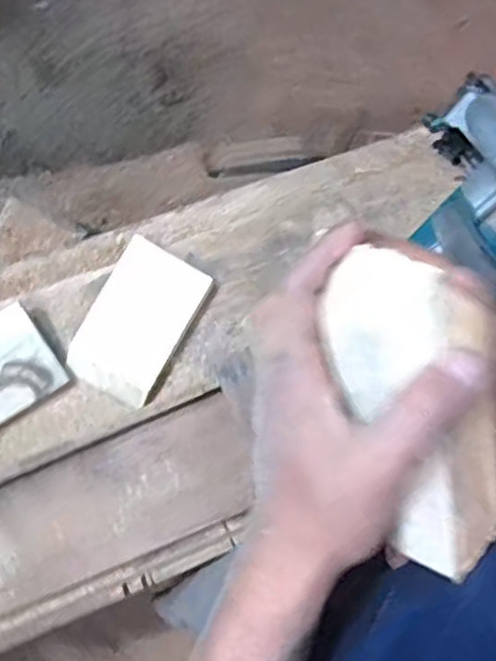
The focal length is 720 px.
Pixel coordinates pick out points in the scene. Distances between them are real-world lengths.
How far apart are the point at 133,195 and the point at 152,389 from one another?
60.4 cm

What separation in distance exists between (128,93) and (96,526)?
4.584 ft

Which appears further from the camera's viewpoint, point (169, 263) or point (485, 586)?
point (169, 263)

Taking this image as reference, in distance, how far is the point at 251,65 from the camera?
1880 mm

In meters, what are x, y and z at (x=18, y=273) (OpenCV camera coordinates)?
(-0.288, -0.071, 0.891)

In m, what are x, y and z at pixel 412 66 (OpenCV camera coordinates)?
(0.408, -0.657, 1.821)

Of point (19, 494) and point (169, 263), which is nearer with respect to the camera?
point (19, 494)

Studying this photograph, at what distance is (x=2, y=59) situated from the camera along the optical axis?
5.837 feet

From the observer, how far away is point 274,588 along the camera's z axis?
30.7 centimetres

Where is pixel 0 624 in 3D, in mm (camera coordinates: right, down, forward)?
(-266, 315, 752)

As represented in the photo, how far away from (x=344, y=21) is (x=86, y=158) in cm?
75.7

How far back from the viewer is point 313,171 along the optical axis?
896 mm

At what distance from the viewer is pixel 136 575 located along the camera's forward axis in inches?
28.73

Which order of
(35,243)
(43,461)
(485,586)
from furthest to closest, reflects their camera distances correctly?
(35,243), (43,461), (485,586)

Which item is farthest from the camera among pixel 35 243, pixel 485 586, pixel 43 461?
pixel 35 243

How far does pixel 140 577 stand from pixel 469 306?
542mm

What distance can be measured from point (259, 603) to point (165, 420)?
45.3 cm

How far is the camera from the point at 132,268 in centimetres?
84.1

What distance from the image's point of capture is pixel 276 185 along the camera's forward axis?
89.9 cm

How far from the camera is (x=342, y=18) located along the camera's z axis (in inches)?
74.23

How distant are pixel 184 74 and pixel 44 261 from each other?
3.765 feet

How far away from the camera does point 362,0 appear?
6.167 feet
